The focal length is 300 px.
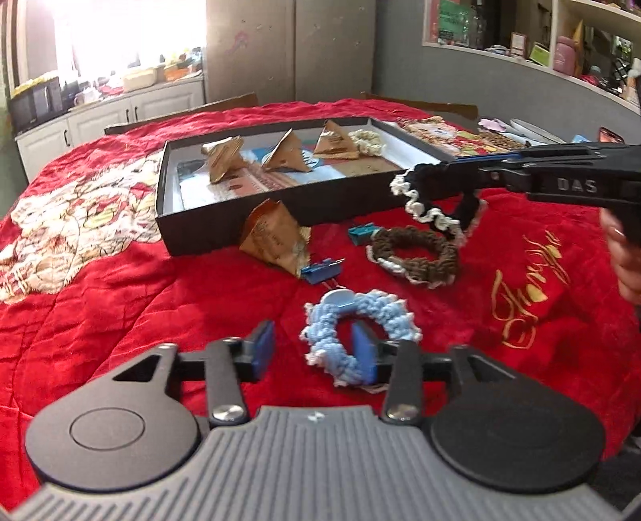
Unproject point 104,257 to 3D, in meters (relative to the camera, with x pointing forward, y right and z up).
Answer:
(0.222, -0.194, -0.002)

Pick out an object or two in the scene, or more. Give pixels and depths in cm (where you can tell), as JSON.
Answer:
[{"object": "light blue scrunchie", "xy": [385, 311], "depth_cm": 15.8}, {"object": "black scrunchie", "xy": [435, 213], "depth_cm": 16.1}, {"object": "black box", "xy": [237, 225], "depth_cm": 23.1}, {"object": "brown scrunchie", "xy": [413, 257]}, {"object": "cream scrunchie", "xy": [367, 140], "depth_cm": 41.6}, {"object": "blue clip", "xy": [321, 271], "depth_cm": 20.9}]

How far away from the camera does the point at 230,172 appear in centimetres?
34.0

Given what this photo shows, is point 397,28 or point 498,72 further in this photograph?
point 397,28

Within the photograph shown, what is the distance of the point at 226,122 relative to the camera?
0.545m

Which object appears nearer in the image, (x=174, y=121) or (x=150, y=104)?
(x=174, y=121)

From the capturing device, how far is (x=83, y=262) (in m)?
0.217

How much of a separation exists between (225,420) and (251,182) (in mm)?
291

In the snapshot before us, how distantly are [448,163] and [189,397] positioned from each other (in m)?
0.209

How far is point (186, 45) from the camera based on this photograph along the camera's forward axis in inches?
57.66

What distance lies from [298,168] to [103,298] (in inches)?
9.78

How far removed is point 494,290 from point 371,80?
1.674 meters

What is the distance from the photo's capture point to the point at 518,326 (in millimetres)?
173

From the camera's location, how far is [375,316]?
16.1 centimetres

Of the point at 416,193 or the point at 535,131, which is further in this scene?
the point at 535,131

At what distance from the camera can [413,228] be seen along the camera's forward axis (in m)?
0.242

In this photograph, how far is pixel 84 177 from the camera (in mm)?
365

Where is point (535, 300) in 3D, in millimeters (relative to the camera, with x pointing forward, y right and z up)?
(188, 173, -37)
